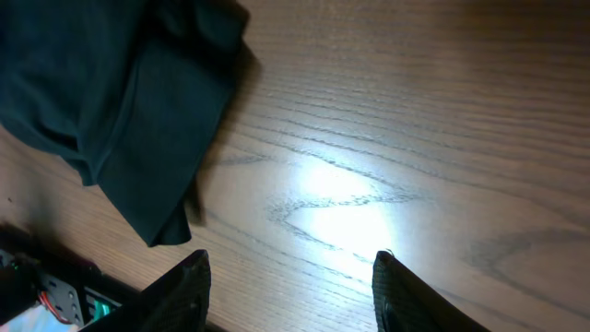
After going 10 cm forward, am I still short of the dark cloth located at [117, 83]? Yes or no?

Yes

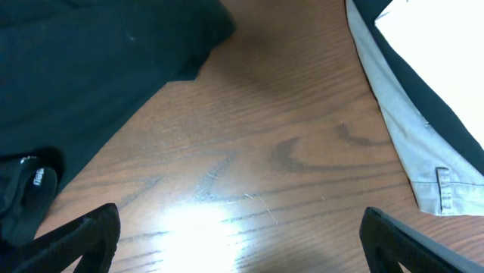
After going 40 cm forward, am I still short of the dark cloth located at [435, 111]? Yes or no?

No

